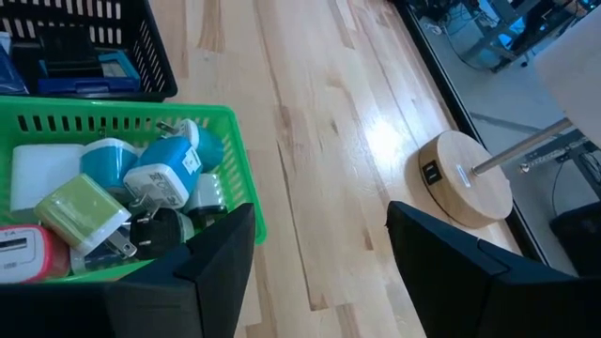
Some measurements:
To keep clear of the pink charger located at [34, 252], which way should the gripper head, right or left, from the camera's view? right
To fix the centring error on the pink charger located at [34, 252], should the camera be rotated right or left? left
